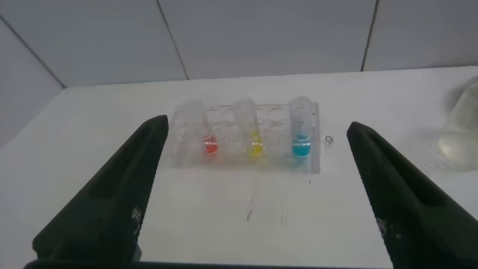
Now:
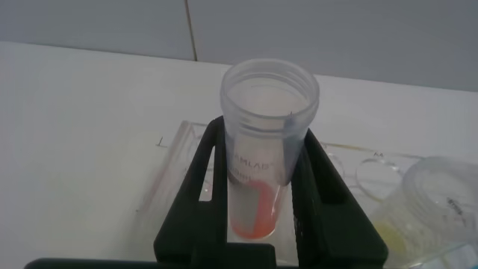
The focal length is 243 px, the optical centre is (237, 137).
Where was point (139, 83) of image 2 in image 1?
[159, 96]
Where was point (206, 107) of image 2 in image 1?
[196, 102]
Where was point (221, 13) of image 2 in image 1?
[196, 51]
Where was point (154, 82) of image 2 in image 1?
[167, 94]
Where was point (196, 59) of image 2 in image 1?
[187, 78]
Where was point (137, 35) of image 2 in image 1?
[154, 70]
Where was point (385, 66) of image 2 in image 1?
[291, 65]
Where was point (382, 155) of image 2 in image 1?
[285, 112]
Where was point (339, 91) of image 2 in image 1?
[269, 82]
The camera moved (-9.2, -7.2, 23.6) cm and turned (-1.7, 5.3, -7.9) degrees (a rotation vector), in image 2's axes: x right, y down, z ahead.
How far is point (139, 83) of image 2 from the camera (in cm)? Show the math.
Match in image 1: (159, 96)
Lens distortion: small
Corrected for the turn = (159, 96) rotated by (1.7, -5.3, 7.9) degrees = (140, 75)
Shift in y = 75 - 83 = -8 px, too small to triangulate
Depth: about 32.7 cm
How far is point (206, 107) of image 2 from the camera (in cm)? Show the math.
Match in image 1: (196, 102)
Lens distortion: small
Corrected for the turn = (196, 102) rotated by (1.7, -5.3, 7.9) degrees = (178, 87)
Shift in x = 178 - 206 = -28 px
Pixels from centre = 178 - 237 = -59 px
Depth = (focal length * move right - pixels from centre * move ahead) / shift = (243 * (-9.2) - (-59) * 23.6) / (-28) = (-2235.6 - (-1392.4)) / (-28) = -843.2 / (-28) = 30.1 cm
